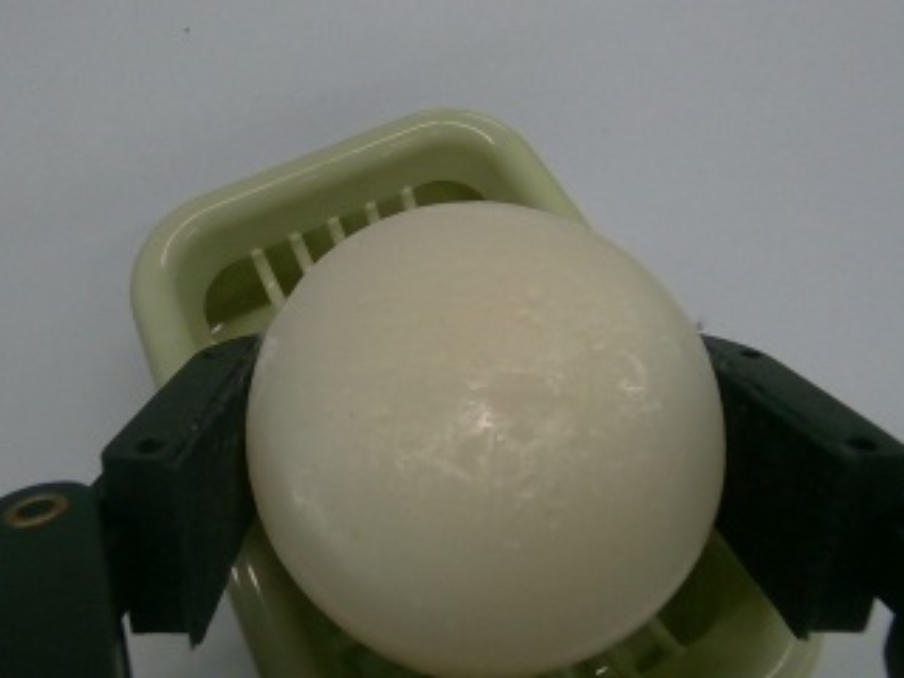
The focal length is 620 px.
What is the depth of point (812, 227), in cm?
15.7
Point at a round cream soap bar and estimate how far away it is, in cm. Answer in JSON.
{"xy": [487, 444], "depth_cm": 6.6}
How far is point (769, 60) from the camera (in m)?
0.179
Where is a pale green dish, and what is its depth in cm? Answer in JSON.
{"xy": [227, 252], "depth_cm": 12.4}
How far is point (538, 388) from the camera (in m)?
0.068
